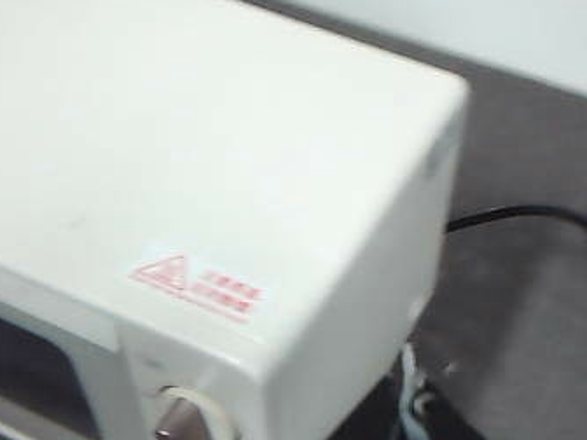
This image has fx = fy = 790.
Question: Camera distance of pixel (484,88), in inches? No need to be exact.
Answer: ~29 inches.

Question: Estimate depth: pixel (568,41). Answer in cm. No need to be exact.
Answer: ~71 centimetres.

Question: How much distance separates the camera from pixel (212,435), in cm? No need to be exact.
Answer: ~33 centimetres.

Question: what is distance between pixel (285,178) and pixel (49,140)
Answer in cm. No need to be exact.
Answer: ~10 centimetres.

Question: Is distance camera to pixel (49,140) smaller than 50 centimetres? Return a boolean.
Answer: True

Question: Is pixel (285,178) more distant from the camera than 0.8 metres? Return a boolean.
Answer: False

